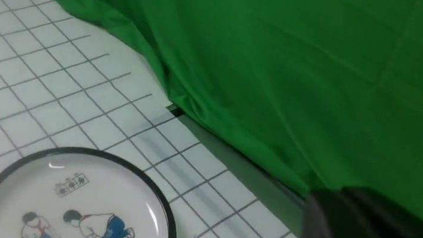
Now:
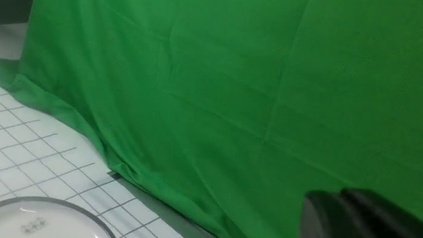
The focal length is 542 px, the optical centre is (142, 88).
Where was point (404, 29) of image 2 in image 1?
out of view
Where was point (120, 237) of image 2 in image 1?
[176, 198]
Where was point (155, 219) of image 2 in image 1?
[222, 171]
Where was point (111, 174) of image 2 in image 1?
[171, 109]
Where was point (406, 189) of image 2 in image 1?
out of view
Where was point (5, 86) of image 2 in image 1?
out of view
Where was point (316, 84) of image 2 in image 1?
out of view
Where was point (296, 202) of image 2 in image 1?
[414, 174]
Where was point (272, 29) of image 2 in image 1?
out of view
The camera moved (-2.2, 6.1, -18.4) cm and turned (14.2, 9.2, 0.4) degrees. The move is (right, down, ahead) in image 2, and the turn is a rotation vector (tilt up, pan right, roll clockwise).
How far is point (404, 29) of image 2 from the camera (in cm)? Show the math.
Match in image 1: out of view, so can't triangulate
Depth: about 59.0 cm
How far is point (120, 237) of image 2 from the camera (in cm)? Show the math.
Match in image 1: (176, 198)
Lens distortion: small
Without the rotation = (176, 198) rotated by (-14.2, -9.2, -0.4) degrees = (89, 349)
Parallax in y = 349 - 237 = 112 px
Pixels from centre = 349 - 88 = 261 px
Depth = (focal length * move down - pixels from centre * move ahead) / parallax = (542 * 6.1 - 261 * (-18.4)) / 112 = (3306.2 - (-4802.4)) / 112 = 8108.6 / 112 = 72.4 cm
